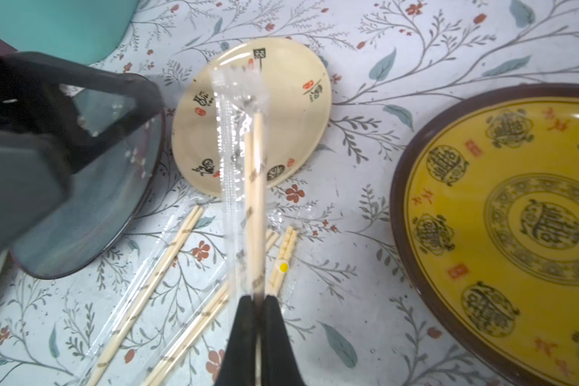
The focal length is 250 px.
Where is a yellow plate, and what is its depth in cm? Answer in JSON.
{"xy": [504, 199], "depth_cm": 14.3}
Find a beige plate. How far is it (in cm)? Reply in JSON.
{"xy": [297, 81], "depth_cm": 22.7}
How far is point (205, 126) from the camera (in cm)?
24.9
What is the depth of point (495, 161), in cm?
15.1
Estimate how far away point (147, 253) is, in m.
0.224
